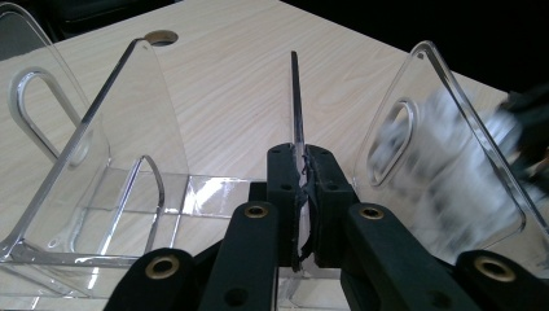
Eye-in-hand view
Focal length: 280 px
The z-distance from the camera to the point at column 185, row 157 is 261mm.
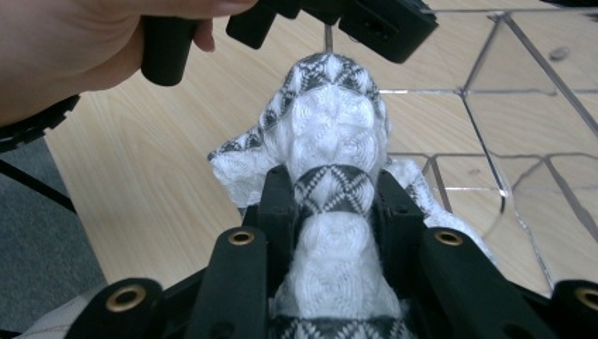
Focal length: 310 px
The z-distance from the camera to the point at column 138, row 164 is 271mm.
